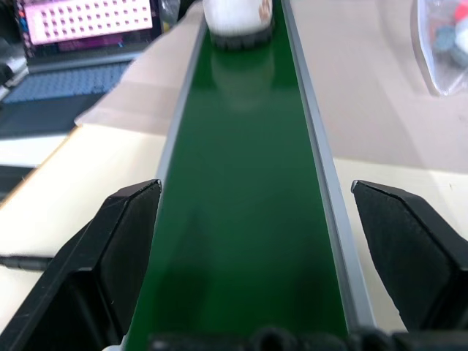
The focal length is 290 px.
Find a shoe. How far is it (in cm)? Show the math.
Pixel: (239, 23)
Opposite edges: (208, 24), (273, 24)
Apparent span = 273 - 208 = 65 px
Actual span ≈ 6.0 cm
Distance from the camera = focal length · actual span / apparent span = 290 · 6.0 / 65 = 26.8 cm
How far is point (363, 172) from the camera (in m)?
0.225
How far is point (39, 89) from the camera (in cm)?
56.8
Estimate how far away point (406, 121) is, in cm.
26.1
